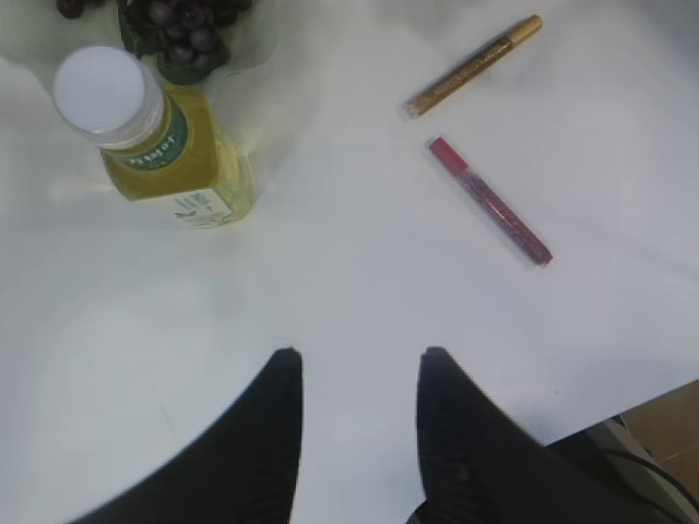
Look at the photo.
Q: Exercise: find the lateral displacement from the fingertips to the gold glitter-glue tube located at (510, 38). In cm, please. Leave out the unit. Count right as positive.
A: 12.3
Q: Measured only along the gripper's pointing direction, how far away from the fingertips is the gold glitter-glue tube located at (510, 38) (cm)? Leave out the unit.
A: 36.3
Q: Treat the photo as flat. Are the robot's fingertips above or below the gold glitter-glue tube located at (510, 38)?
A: below
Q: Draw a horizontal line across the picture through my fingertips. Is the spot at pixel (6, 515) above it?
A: no
